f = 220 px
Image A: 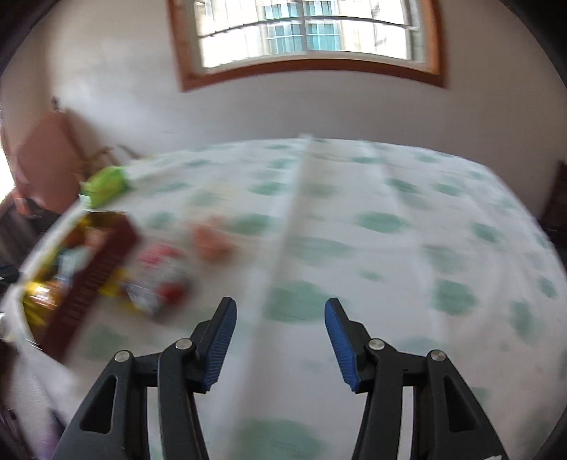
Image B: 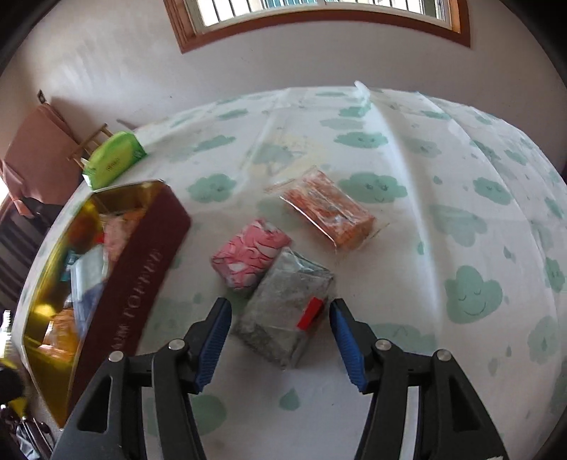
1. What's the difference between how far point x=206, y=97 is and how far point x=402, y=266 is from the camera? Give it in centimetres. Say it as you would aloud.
Eighty-seven centimetres.
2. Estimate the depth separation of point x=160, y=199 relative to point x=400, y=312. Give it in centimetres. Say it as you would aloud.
Four centimetres.
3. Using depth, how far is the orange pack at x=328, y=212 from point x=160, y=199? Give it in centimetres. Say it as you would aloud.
Thirteen centimetres.
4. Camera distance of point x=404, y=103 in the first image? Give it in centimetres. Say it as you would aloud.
Eighty-three centimetres.
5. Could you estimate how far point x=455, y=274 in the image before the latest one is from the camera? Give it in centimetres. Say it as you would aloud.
Eighteen centimetres.
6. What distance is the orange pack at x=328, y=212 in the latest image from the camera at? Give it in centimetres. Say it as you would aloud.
Fifteen centimetres.
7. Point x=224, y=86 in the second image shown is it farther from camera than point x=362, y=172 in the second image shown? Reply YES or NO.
YES.
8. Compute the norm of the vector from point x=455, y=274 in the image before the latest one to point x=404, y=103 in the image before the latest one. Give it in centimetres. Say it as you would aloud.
One hundred twelve centimetres.
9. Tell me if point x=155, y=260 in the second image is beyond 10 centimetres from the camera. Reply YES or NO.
YES.
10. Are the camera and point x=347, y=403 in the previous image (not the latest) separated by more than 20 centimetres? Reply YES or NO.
NO.
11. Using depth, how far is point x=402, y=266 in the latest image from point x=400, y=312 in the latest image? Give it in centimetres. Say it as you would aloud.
Three centimetres.
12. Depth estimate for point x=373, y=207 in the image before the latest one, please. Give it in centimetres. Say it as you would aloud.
Twenty-eight centimetres.
